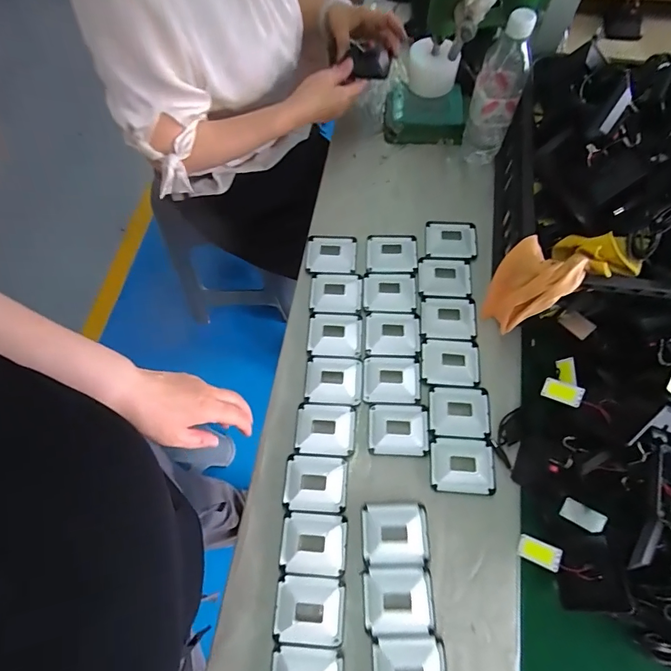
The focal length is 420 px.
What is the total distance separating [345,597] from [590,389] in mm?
385

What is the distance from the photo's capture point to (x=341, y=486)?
1.730 ft

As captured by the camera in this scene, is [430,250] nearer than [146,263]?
Yes

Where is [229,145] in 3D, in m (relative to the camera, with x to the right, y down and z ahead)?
(-0.165, -0.295, 0.648)

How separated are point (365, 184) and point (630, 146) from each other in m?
0.382

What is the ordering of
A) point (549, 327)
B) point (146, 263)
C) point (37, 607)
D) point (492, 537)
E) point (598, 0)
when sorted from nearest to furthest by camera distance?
point (37, 607) → point (492, 537) → point (549, 327) → point (598, 0) → point (146, 263)

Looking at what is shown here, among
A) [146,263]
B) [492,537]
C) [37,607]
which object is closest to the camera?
[37,607]

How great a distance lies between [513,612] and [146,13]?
802 mm

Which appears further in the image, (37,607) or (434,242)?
(434,242)

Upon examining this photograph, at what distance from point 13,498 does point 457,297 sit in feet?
1.820

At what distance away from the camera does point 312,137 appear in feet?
2.675

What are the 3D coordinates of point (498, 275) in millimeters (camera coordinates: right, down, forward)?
(212, -79, 542)

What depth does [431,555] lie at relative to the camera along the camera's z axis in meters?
0.500

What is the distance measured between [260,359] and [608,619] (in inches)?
45.00

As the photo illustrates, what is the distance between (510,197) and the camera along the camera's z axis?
0.655 metres

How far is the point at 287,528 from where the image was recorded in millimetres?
516

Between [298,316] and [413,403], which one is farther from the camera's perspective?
[298,316]

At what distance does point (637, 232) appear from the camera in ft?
1.704

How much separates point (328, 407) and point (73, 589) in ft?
1.085

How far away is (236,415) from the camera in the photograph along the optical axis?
0.449 meters

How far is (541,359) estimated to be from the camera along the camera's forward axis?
0.586m

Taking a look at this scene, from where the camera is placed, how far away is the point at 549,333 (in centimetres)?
58.8

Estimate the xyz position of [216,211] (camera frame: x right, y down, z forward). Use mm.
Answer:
(-239, -247, 834)
